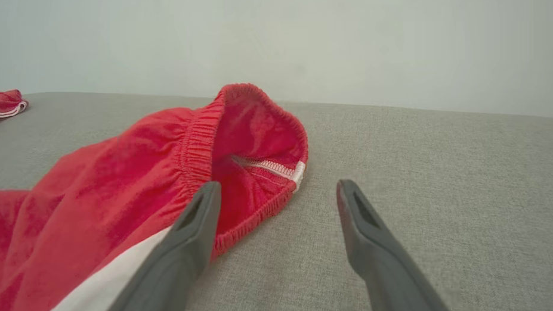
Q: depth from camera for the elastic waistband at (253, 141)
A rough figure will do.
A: Its depth is about 24 centimeters.
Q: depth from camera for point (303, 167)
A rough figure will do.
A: Its depth is about 24 centimeters.
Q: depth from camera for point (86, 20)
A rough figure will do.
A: Its depth is about 65 centimeters.
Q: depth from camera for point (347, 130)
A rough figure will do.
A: Its depth is about 32 centimeters.
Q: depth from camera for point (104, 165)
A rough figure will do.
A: Its depth is about 20 centimeters.
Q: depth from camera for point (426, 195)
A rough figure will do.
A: Its depth is about 22 centimeters.
